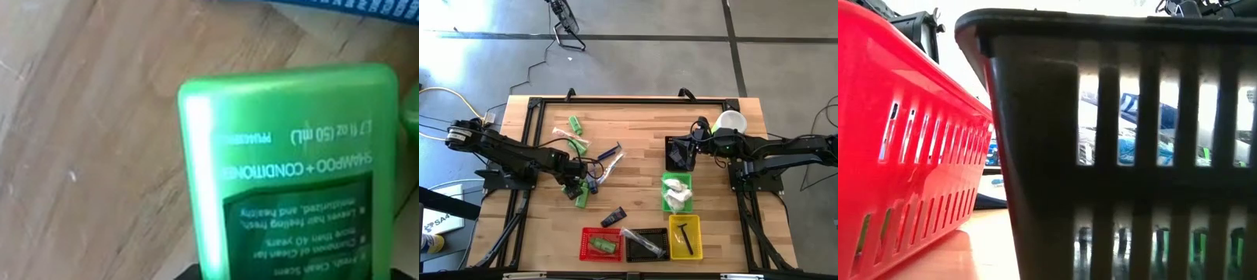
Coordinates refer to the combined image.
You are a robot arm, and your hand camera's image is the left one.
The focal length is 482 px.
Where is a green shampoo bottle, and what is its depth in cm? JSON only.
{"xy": [283, 240], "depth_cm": 7.6}
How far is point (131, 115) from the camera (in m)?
0.089
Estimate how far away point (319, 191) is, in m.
0.073
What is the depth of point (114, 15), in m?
0.083
